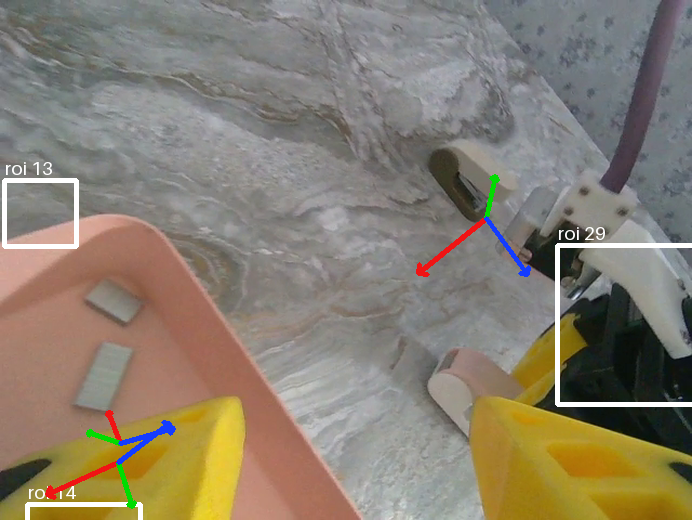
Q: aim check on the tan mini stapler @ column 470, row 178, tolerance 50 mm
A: no
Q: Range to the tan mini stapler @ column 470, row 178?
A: 327 mm
